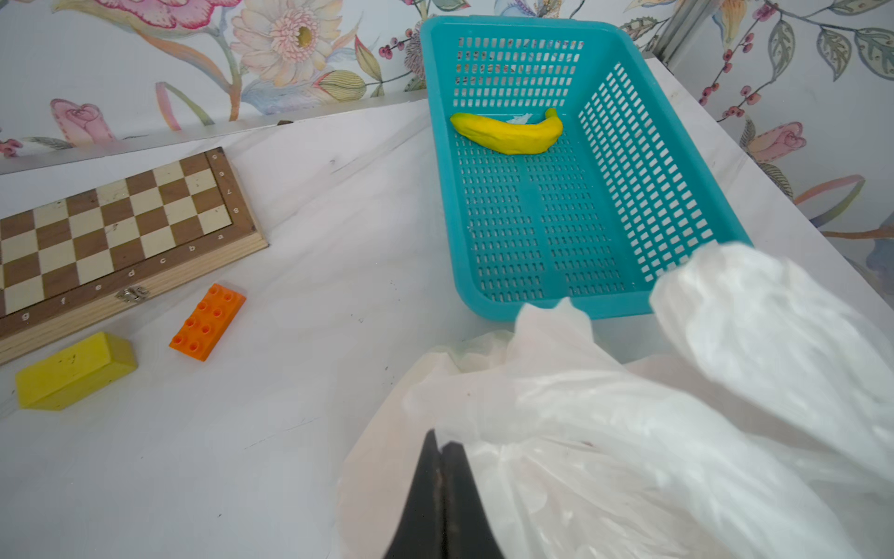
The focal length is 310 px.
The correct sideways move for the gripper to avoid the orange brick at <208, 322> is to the right.
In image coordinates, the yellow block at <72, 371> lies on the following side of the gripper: left.
